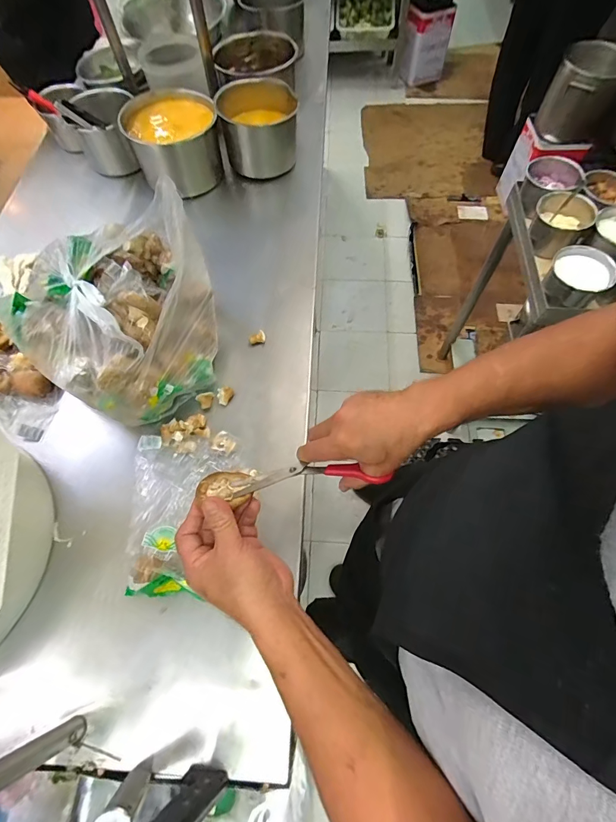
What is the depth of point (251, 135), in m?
0.780
